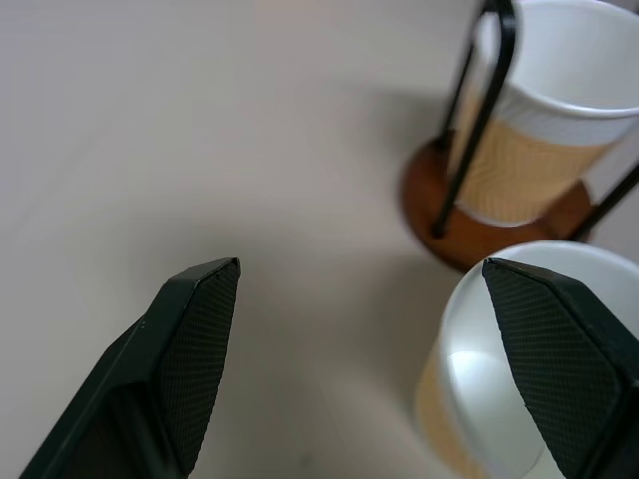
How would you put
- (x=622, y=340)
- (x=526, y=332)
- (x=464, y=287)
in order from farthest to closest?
(x=464, y=287), (x=526, y=332), (x=622, y=340)

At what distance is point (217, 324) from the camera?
86 millimetres

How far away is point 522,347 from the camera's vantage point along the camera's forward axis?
8.7cm

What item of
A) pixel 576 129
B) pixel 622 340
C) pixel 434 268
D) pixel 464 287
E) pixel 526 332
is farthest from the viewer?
pixel 434 268

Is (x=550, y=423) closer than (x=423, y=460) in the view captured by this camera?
Yes

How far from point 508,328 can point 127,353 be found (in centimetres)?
8.3

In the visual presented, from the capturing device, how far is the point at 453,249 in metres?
0.21

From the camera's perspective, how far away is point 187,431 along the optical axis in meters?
0.07

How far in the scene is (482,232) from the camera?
8.53 inches

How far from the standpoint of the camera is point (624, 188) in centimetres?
17.2

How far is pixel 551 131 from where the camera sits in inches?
6.13

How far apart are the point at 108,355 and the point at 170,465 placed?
22mm

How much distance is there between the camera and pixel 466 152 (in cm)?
16.9

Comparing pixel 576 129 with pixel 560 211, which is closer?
pixel 576 129

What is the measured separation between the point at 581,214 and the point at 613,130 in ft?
0.24

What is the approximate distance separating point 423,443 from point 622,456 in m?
0.11

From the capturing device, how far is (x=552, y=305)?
0.07 metres

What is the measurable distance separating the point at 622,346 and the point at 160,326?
75 mm

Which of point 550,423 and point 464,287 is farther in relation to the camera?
point 464,287

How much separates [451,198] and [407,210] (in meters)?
0.04

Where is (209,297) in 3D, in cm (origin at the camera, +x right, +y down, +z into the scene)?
(-2.3, 1.2, 8.1)

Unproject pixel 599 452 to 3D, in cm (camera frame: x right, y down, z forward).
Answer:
(4.5, 3.4, 6.3)

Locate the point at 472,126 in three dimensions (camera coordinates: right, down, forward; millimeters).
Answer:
(62, -47, 160)
